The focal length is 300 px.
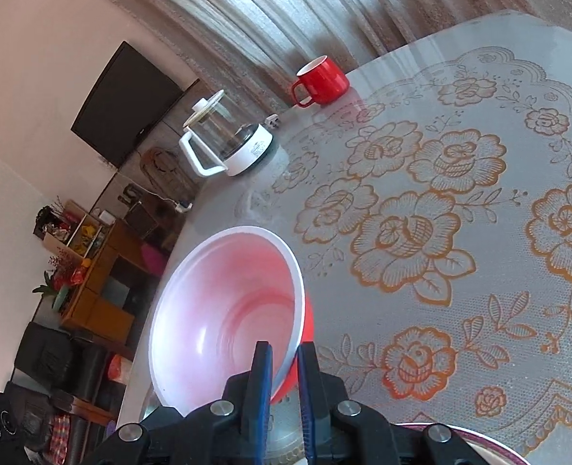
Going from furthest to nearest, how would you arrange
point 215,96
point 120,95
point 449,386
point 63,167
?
1. point 63,167
2. point 120,95
3. point 215,96
4. point 449,386

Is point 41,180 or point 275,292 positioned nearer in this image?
point 275,292

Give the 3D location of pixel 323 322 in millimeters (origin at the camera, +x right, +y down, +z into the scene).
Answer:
(34, 80, 257)

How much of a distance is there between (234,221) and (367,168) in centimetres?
25.7

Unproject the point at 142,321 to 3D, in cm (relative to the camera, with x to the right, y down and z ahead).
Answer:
(-138.2, 81.8, 250.3)

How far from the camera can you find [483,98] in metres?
0.297

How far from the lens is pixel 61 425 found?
5.094 feet

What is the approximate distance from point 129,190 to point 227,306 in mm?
2697

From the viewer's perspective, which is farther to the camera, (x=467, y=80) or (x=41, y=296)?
(x=41, y=296)

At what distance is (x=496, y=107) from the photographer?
0.892 feet

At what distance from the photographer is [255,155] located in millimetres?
600

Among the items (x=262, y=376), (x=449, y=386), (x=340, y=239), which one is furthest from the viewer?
(x=340, y=239)

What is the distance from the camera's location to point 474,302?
0.178 metres

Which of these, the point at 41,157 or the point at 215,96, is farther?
the point at 41,157

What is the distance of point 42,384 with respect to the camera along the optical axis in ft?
5.483

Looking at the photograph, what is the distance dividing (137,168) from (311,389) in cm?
262.2

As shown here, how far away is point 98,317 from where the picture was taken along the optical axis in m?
2.254

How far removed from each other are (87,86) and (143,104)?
0.549 meters

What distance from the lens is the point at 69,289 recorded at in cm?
223.4

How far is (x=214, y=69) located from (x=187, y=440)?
1.950 m

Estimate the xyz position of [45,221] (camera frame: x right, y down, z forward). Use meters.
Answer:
(-2.562, -0.221, 2.413)

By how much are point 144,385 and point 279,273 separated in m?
0.375

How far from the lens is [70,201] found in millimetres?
2610
